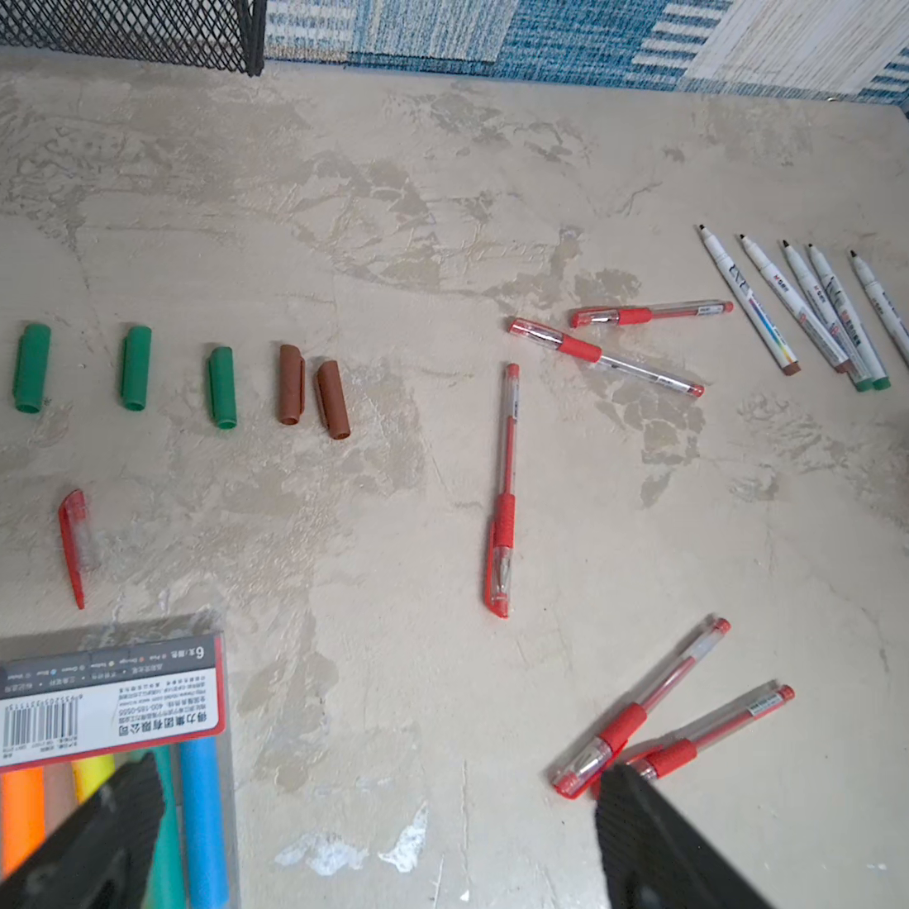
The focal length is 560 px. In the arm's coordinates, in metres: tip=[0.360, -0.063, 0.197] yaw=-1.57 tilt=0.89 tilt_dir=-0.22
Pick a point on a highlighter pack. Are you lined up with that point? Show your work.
Highlighter pack: at (105, 712)
Where the gripper would land, going straight down: (286, 754)
Gap right in the image ≈ -0.075 m
Gap up in the image ≈ 0.016 m
Image right, in the arm's axes = (cos(yaw), sin(yaw)) = (cos(-1.57), sin(-1.57)) = (0.001, -1.000)
Image up, in the arm's axes = (-sin(yaw), cos(yaw)) = (1.000, 0.001)
Move = gap right · image right + gap up · image up = -0.075 · (0.001, -1.000) + 0.016 · (1.000, 0.001) = (0.016, 0.075) m
Target = tip + move = (0.360, -0.063) + (0.016, 0.075) = (0.376, 0.012) m
Distance to move = √(0.016² + 0.075²) = 0.077 m
Lined up (within 0.02 m)? 0.077 ≥ 0.02, so no
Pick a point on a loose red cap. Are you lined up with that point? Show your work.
Loose red cap: at (72, 547)
Where the gripper would land, going straight down: (286, 754)
Gap right in the image ≈ -0.102 m
Gap up in the image ≈ 0.082 m
Image right, in the arm's axes = (cos(yaw), sin(yaw)) = (cos(-1.57), sin(-1.57)) = (0.001, -1.000)
Image up, in the arm's axes = (-sin(yaw), cos(yaw)) = (1.000, 0.001)
Move = gap right · image right + gap up · image up = -0.102 · (0.001, -1.000) + 0.082 · (1.000, 0.001) = (0.082, 0.102) m
Target = tip + move = (0.360, -0.063) + (0.082, 0.102) = (0.442, 0.039) m
Distance to move = √(0.082² + 0.102²) = 0.131 m
Lined up (within 0.02 m)? 0.131 ≥ 0.02, so no
